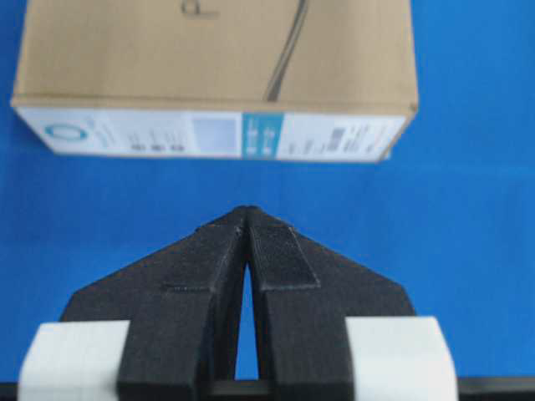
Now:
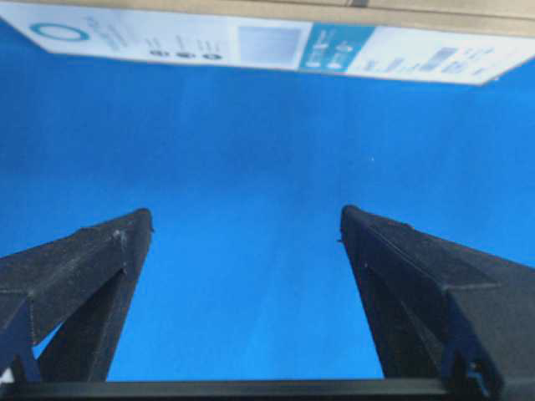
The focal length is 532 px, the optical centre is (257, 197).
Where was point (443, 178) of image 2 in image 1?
[358, 232]
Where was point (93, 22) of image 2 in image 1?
[91, 121]
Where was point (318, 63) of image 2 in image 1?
[255, 149]
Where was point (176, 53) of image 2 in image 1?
[151, 146]
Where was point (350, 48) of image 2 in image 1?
[273, 133]
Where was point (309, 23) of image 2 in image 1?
[239, 113]
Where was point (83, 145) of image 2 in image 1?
[78, 220]
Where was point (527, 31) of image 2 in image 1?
[383, 110]
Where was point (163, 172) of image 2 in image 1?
[141, 237]
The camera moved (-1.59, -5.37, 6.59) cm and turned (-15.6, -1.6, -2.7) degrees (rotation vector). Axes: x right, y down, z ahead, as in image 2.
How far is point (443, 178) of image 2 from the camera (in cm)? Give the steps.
In image 1: (358, 232)
Lens distortion: small
Corrected for the turn = (358, 232) rotated by (15.6, 1.6, 2.7) degrees = (377, 91)
Parallax in y = 91 - 178 = -87 px
Pixels from centre = 91 - 197 = -106 px
Depth = (focal length * move down - pixels from centre * move ahead) / parallax = (532 * (-5.37) - (-106) * 6.59) / (-87) = (-2856.84 - (-698.54)) / (-87) = -2158.3 / (-87) = 24.8 cm
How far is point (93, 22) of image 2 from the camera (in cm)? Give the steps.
In image 1: (91, 121)
Lens distortion: small
Corrected for the turn = (91, 121) rotated by (15.6, 1.6, 2.7) degrees = (102, -44)
Parallax in y = -44 - 22 = -66 px
Pixels from centre = -44 - 197 = -241 px
Depth = (focal length * move down - pixels from centre * move ahead) / parallax = (532 * (-5.37) - (-241) * 6.59) / (-66) = (-2856.84 - (-1588.19)) / (-66) = -1268.65 / (-66) = 19.2 cm
